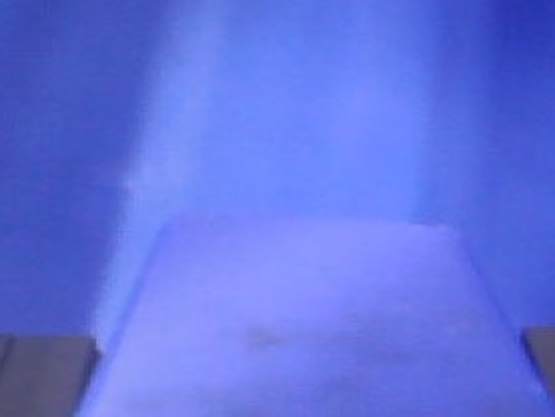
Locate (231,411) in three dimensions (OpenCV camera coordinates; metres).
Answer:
(-0.004, 0.016, 0.082)

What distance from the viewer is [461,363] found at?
0.296 ft

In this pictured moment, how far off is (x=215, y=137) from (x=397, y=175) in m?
0.082

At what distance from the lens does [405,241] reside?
0.384ft

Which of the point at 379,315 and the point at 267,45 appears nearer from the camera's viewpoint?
the point at 379,315

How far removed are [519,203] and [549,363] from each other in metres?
0.339

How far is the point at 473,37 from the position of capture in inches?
18.05

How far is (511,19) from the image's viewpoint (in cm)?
46.3

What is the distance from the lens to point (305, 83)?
1.461ft

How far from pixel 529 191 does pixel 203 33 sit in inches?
6.48

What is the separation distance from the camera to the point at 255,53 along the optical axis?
450 mm

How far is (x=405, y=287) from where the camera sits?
0.106 m

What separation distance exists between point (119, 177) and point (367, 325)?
33.7 cm

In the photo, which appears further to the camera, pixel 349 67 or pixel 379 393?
pixel 349 67

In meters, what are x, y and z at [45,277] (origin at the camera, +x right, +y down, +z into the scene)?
(-0.094, 0.028, 0.407)

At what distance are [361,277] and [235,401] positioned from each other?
0.093 ft

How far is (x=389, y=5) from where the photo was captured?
46.3 centimetres

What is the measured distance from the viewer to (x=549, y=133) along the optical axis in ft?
1.444

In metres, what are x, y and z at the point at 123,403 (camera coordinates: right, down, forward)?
(-0.013, 0.016, 0.082)

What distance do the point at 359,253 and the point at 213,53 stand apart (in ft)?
1.139

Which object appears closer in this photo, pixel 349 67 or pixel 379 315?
pixel 379 315
